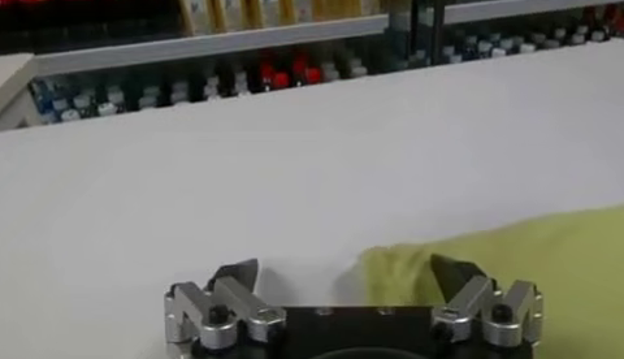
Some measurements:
Of the shirt at (581, 294) and pixel (467, 163), the more remote from the camera is pixel (467, 163).
Seen from the camera, pixel (336, 208) lies at a depth of 27.4 cm.
From the camera's viewpoint, the farther of pixel (360, 70) and pixel (224, 14) is pixel (360, 70).
